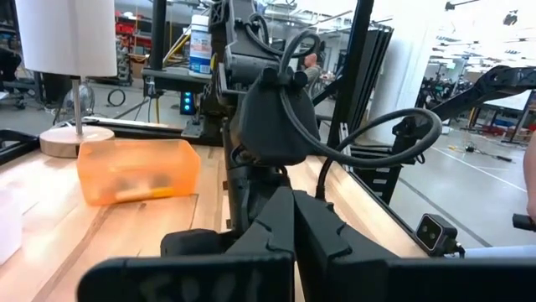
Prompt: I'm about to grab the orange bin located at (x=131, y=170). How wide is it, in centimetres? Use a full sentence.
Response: Edge to edge, the orange bin located at (x=131, y=170) spans 9.6 cm.

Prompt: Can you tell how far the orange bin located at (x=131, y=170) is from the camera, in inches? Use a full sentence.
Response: Measured from the camera, the orange bin located at (x=131, y=170) is 16.5 in away.

